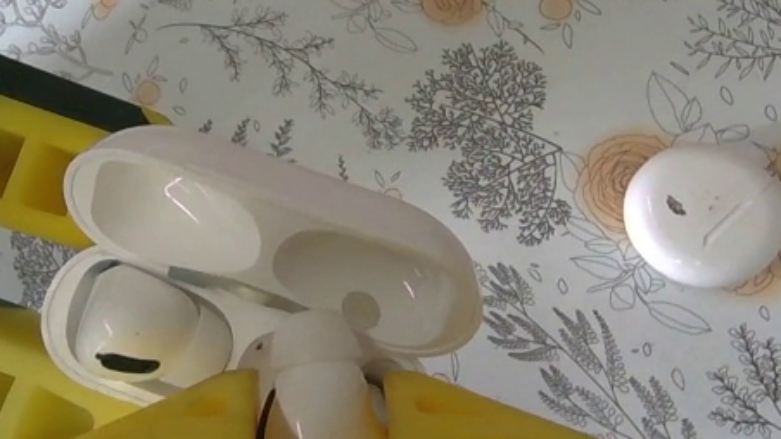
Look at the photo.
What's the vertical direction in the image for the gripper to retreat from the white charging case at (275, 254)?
Down
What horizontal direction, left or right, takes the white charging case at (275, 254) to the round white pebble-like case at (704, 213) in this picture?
Right
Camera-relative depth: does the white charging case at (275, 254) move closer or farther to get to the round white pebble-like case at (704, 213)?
Farther
